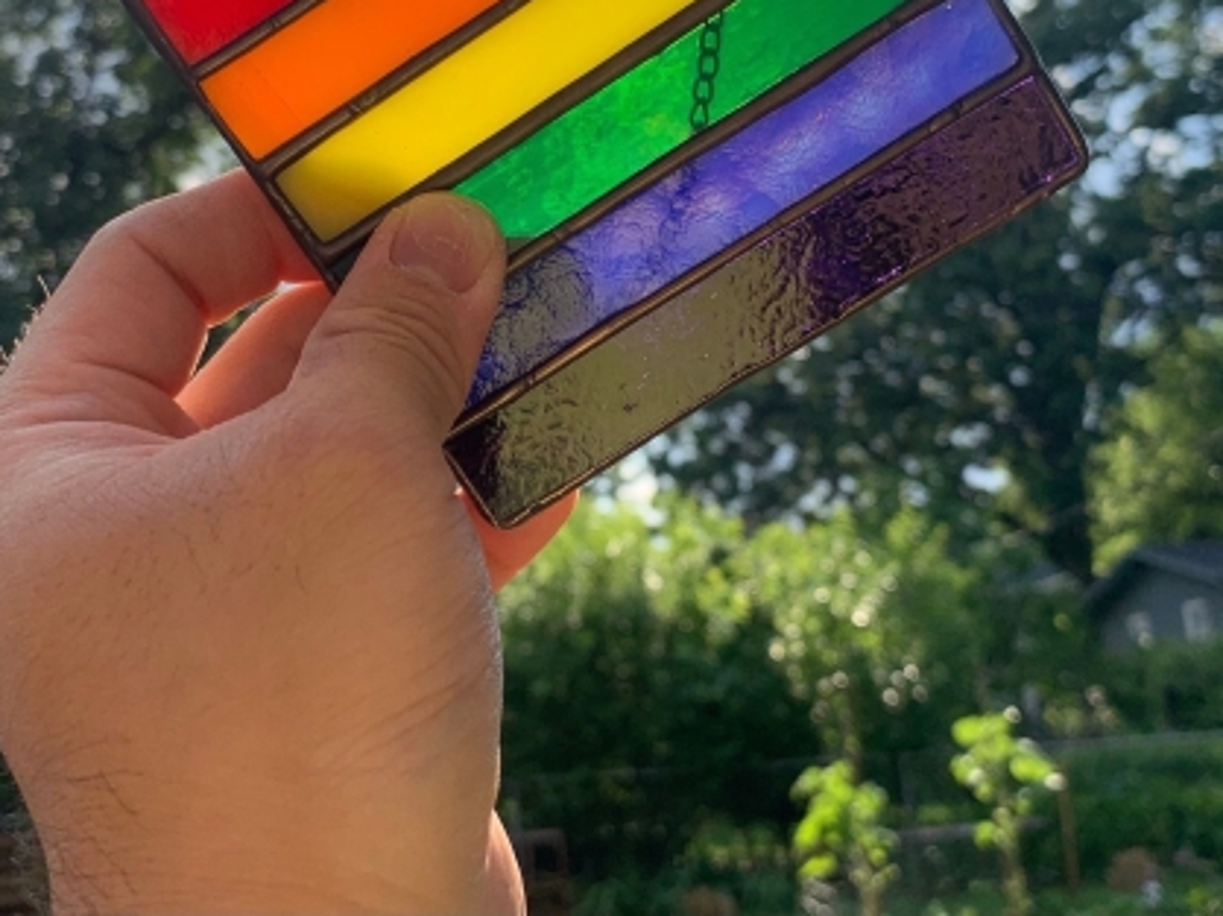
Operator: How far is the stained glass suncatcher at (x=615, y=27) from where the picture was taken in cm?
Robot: It's about 35.0 centimetres away.
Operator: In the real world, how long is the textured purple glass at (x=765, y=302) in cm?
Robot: 12.1 centimetres or so.
